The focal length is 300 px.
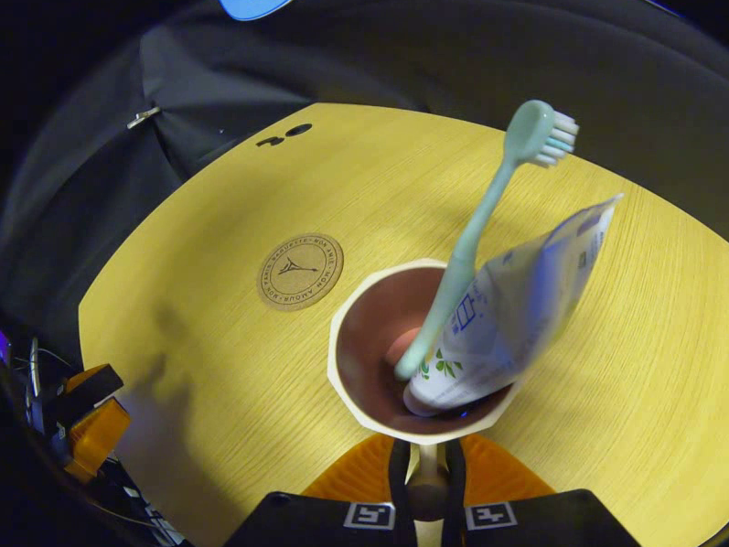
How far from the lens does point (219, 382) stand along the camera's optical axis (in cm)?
24.1

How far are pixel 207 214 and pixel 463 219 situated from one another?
16.16 inches

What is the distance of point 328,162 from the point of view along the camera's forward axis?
42.5 cm

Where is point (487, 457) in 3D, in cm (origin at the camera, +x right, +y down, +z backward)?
(4.5, 8.2, -8.6)

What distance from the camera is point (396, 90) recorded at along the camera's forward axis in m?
0.447

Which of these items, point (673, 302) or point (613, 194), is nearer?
point (673, 302)

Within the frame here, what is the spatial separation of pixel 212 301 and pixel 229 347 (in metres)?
0.077

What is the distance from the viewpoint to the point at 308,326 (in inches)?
9.88

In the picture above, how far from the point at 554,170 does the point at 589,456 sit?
1.211 ft

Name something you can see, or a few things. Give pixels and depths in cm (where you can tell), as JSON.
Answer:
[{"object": "pale green toothbrush", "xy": [478, 223]}, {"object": "coaster", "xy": [301, 272], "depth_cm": 29.2}, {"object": "white toothpaste tube", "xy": [519, 311]}, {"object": "beige cup", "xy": [377, 342]}]

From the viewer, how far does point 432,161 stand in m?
0.362

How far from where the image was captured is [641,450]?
0.102 meters

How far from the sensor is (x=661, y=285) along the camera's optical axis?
0.174 metres

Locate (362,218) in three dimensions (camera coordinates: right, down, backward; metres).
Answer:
(-0.003, -0.069, -0.319)

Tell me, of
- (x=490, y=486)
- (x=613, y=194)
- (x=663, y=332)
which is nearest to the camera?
(x=490, y=486)

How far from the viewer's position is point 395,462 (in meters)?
0.090

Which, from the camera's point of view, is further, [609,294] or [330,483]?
[609,294]

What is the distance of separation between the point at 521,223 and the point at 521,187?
0.237ft
